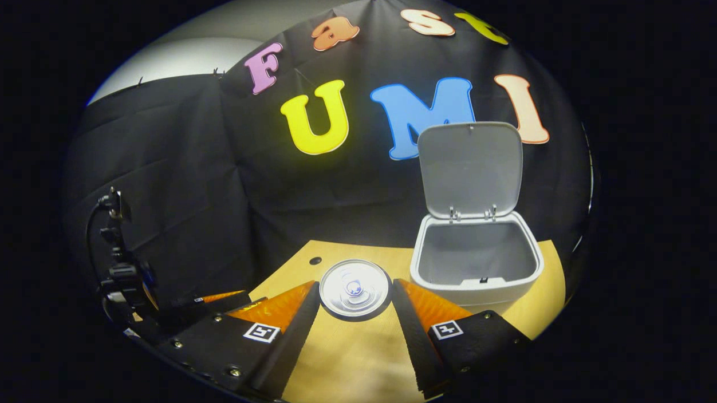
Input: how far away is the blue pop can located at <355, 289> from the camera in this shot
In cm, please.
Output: 11.7 centimetres.
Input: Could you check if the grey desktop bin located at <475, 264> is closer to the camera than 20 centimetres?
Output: No.
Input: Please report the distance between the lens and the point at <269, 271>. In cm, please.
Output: 90.6 centimetres.
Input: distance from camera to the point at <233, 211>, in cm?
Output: 77.0 centimetres.
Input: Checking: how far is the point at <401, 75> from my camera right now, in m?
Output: 0.455 metres.
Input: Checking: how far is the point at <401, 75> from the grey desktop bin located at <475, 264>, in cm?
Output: 65.6 centimetres.
